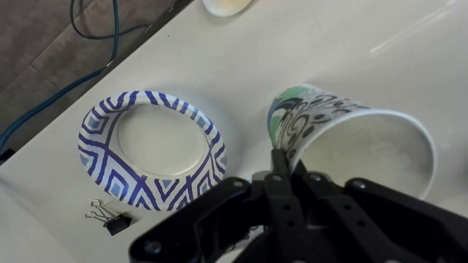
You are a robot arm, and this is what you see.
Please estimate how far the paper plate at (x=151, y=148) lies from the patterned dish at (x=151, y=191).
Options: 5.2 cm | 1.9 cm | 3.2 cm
5.2 cm
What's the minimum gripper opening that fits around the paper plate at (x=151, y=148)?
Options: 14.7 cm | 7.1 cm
14.7 cm
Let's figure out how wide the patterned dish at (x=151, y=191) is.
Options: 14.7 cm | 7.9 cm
14.7 cm
